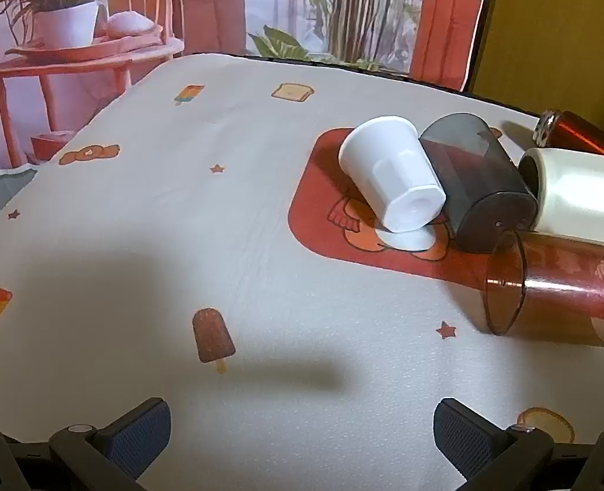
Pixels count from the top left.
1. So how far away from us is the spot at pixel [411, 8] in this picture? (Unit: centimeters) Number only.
60.4
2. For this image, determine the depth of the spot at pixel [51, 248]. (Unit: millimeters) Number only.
281
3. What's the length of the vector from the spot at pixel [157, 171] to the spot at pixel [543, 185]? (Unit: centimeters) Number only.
29.7
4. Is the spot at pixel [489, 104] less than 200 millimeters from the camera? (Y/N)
N
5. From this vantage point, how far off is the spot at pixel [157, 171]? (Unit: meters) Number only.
0.346
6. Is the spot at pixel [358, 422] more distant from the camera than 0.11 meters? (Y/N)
Y
